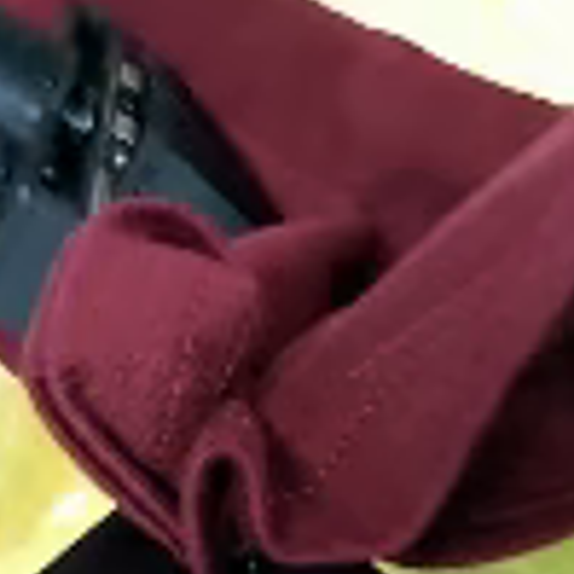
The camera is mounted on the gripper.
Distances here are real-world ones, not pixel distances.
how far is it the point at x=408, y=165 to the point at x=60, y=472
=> About 18.3 cm.
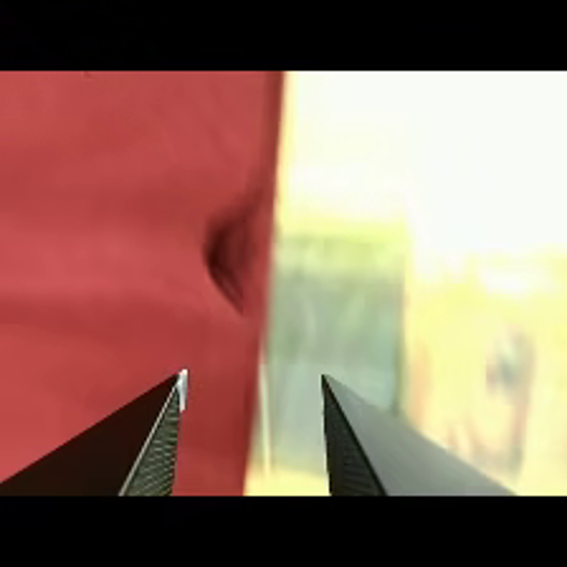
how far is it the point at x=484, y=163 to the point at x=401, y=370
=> About 9.8 cm.
